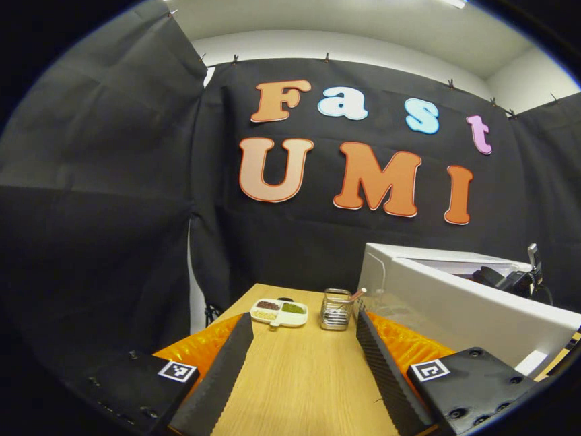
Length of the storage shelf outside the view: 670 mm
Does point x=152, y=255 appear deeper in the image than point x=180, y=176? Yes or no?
No.
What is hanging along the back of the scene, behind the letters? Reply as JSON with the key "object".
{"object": "black curtain"}
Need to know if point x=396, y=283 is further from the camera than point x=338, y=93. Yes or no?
No.
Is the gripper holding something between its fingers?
No, the space between its fingers is empty.
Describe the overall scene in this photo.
A gripper with two orange-and-black fingers reaches over a light wooden table. On the table are a pale dish with sections, a clear glass container and a large white box-like object on the right. Behind it all, big colorful letters are fixed to a dark cloth backdrop.
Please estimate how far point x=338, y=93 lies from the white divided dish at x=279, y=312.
Approximately 1096 millimeters.
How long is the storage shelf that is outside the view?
670 mm
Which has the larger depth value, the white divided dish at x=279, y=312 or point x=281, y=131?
Point x=281, y=131.
